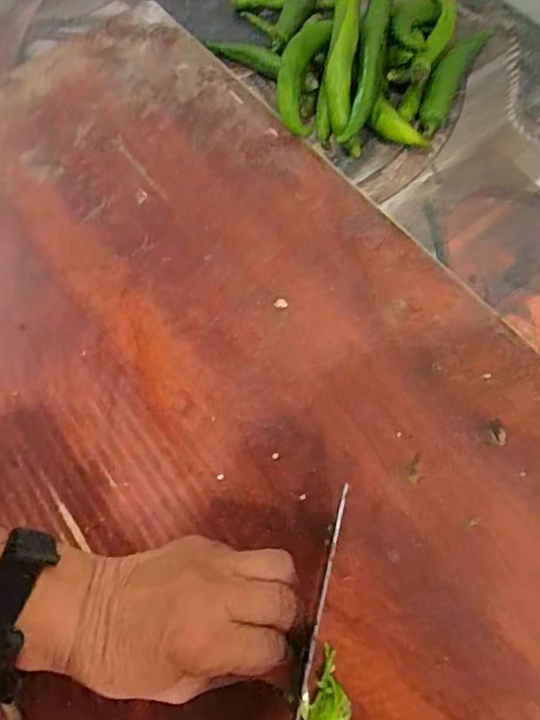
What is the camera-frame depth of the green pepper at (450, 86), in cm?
51.0
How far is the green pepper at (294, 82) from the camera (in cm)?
49.0
